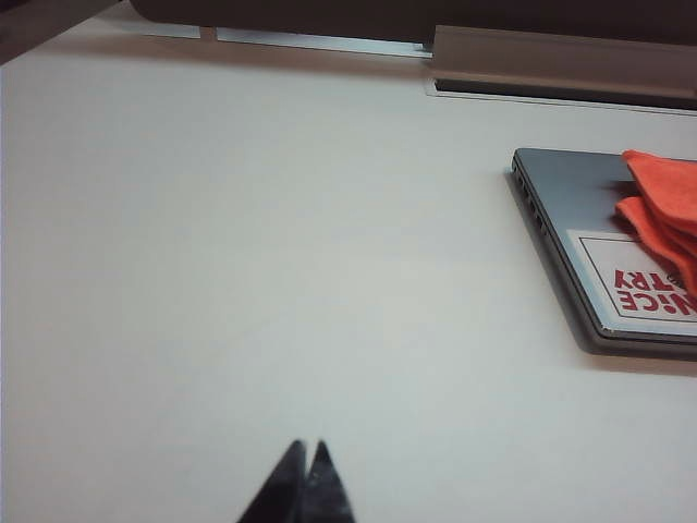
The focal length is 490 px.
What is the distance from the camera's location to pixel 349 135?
0.505m

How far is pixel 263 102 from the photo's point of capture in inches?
22.07

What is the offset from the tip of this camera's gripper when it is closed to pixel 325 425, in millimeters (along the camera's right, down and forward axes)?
(-6, 39, 139)

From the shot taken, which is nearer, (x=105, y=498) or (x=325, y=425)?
(x=105, y=498)

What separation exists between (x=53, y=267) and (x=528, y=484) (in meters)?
0.296

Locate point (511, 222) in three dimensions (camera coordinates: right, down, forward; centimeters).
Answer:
(12.1, -3.1, 38.9)

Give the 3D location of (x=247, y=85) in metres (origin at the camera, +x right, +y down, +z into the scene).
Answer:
(-0.133, -0.215, 0.601)

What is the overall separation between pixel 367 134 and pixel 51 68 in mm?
412

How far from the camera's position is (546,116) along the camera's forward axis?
1.914ft

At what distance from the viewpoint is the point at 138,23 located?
0.795 metres

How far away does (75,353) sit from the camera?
10.19 inches

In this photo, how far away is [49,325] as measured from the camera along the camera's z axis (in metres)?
0.273

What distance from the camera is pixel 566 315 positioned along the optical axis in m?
0.306

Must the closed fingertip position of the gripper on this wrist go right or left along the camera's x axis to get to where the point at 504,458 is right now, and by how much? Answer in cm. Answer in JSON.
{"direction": "right", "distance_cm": 7.6}

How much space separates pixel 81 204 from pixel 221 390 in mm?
214

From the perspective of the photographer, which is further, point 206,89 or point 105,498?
point 206,89

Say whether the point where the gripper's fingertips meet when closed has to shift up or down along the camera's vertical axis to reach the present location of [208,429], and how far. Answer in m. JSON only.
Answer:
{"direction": "down", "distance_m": 0.039}

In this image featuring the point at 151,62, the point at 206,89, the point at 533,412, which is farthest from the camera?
the point at 151,62

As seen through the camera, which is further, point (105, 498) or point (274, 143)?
point (274, 143)

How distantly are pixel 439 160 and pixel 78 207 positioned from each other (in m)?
0.307

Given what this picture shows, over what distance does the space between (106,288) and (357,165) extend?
23.8 centimetres

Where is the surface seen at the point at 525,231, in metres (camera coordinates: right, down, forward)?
(0.129, -0.024, 0.380)

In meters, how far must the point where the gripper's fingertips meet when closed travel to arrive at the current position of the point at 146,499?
0.144

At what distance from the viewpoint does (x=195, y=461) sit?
0.709 ft

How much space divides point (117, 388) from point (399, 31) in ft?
2.089

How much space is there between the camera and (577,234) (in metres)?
0.343

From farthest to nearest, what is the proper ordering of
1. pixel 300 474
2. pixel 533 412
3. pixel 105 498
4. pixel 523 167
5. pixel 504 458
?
pixel 523 167
pixel 533 412
pixel 504 458
pixel 105 498
pixel 300 474
